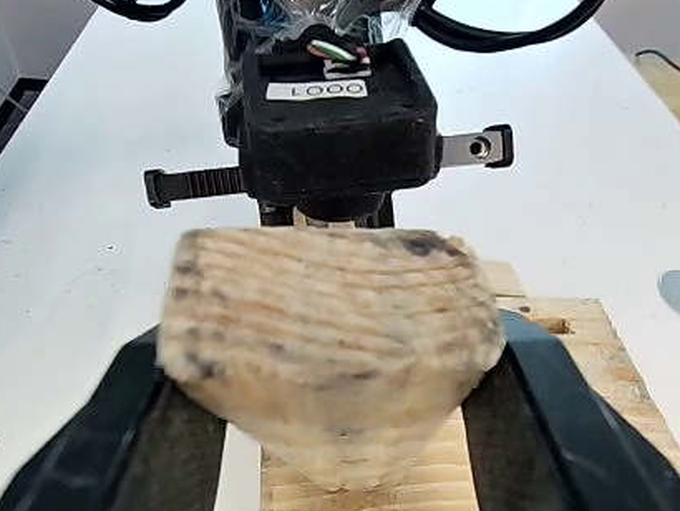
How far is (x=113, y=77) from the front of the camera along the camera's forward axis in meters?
0.54

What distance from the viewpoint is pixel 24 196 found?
0.40 m

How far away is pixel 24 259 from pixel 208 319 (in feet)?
1.16

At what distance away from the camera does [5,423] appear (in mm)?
270

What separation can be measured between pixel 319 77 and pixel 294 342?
0.355 ft

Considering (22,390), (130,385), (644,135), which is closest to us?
(130,385)

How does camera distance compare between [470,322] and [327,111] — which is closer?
[470,322]

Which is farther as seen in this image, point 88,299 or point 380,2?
point 88,299

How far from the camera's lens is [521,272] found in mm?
385

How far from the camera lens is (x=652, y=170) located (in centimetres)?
50.0

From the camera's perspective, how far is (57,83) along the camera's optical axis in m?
0.52

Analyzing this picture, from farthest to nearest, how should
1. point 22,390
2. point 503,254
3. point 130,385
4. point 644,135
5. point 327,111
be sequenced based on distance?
point 644,135, point 503,254, point 22,390, point 327,111, point 130,385

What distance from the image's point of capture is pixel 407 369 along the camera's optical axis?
6.6cm

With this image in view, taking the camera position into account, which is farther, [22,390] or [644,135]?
[644,135]

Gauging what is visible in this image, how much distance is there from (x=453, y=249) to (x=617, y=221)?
1.383 feet

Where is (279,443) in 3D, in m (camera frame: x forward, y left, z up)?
(0.078, 0.010, -0.030)

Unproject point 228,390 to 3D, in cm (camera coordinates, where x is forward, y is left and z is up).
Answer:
(6.6, 1.5, -1.8)

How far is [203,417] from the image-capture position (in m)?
0.07

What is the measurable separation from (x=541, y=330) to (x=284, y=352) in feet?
0.13

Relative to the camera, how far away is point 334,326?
6.9 centimetres

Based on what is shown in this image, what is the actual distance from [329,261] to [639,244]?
0.42 meters

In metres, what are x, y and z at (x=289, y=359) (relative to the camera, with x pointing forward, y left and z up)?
(0.065, 0.007, -0.014)

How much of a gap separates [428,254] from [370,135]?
0.07m
